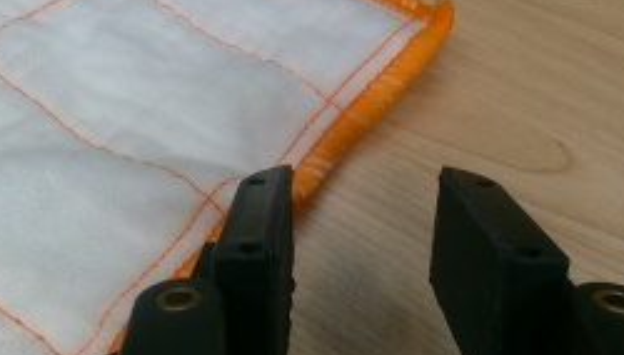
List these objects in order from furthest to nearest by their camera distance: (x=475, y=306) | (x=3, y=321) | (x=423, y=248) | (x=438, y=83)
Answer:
(x=438, y=83) → (x=423, y=248) → (x=3, y=321) → (x=475, y=306)

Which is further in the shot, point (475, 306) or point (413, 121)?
point (413, 121)

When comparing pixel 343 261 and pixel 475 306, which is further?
pixel 343 261

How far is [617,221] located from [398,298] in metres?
0.059

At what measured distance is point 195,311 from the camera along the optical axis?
0.219ft

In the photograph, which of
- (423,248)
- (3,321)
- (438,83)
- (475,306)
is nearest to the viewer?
(475,306)

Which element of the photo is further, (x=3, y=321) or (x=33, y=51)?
(x=33, y=51)

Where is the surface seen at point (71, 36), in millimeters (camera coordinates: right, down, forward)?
(-63, -37, 142)

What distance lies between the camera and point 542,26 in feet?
0.535

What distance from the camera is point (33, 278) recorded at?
0.110m

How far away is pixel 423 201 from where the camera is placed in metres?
0.133

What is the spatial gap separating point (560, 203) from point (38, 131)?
127 millimetres

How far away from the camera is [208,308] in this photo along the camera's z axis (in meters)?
0.067

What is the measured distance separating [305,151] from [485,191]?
2.12 inches

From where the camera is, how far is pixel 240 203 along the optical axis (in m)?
0.086

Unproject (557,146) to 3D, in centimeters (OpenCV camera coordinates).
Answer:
(6.4, -0.8, 14.2)

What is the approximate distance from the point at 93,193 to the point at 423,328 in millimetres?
78

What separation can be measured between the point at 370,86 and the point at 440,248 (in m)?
0.057

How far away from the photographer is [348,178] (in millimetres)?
136

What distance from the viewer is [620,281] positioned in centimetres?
12.5

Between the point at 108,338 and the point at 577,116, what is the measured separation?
129mm

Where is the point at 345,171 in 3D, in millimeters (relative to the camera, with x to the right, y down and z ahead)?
(8, -1, 137)

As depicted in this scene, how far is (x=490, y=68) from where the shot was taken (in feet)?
0.506
